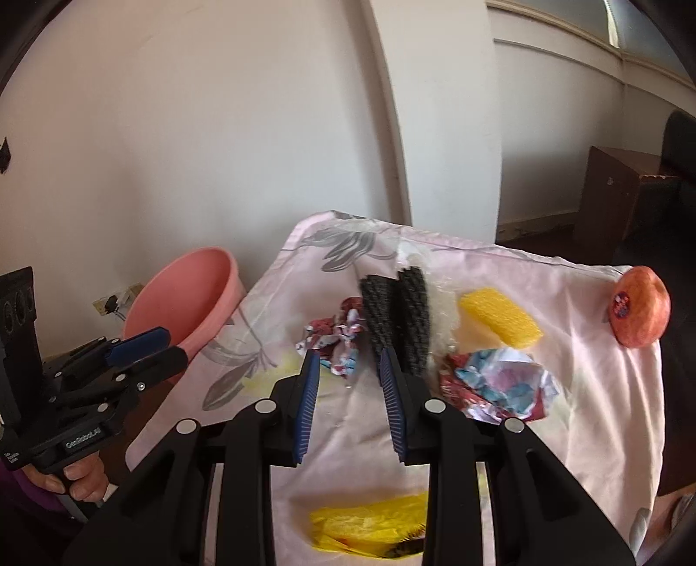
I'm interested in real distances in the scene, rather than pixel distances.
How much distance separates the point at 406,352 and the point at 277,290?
20.0 cm

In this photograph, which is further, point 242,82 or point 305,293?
point 242,82

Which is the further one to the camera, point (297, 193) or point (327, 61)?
point (297, 193)

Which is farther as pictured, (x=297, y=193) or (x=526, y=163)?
(x=526, y=163)

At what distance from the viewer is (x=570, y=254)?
0.63 meters

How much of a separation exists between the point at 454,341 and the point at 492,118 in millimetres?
584

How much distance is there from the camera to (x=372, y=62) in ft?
1.54

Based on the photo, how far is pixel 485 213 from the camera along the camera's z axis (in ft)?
2.20

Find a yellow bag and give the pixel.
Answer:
(370, 523)

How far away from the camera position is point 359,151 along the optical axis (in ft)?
2.10

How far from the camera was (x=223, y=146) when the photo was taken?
22.60 inches

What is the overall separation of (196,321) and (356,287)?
342 mm

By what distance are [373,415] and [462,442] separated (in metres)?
0.15

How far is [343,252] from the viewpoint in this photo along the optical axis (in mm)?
355

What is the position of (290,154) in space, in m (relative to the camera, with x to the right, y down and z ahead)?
(-0.154, -0.342, 0.623)

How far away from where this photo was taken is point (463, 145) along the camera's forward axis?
1.752 ft

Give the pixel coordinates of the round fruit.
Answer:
(640, 314)

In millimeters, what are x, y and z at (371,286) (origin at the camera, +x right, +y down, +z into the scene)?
(18, 0, 220)

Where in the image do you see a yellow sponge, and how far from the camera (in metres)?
[500, 322], 0.201 metres

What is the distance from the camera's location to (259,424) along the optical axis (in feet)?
0.22

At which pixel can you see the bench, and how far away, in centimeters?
[566, 370], 17.4 centimeters
